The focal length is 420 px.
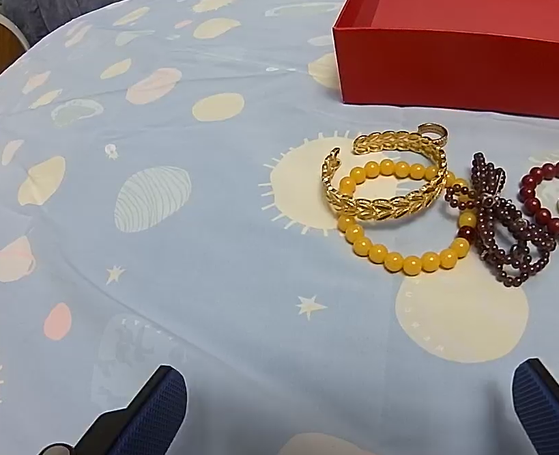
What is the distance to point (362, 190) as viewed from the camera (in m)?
0.189

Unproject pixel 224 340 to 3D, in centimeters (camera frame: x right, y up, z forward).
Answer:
(-2.2, -4.2, 15.3)

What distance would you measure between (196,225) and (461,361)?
5.10 inches

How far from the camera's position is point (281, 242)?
179 mm

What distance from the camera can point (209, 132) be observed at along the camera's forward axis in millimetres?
244

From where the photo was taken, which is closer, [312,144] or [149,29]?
[312,144]

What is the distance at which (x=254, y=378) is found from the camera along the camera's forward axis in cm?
14.1

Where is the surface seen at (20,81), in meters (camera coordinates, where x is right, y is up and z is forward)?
(-0.336, 0.184, 0.438)

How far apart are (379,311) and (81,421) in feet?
0.416

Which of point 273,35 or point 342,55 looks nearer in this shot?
point 342,55

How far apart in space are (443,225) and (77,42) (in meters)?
0.512

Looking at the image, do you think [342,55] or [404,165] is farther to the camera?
[342,55]

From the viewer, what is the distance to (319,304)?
0.156 m

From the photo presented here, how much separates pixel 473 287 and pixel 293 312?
0.069 m

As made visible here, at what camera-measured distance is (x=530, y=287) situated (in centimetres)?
13.8

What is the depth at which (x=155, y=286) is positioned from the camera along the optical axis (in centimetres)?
17.7

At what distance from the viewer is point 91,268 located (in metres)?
0.193

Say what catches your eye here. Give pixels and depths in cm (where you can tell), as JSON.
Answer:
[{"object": "gold leaf cuff", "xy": [388, 204], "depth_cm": 17.2}, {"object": "dark purple bead strand", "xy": [510, 231]}, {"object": "yellow bead bracelet", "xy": [402, 263]}, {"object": "pale blue cloth", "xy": [182, 279], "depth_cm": 17.7}, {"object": "empty red box", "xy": [523, 74], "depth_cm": 18.2}]
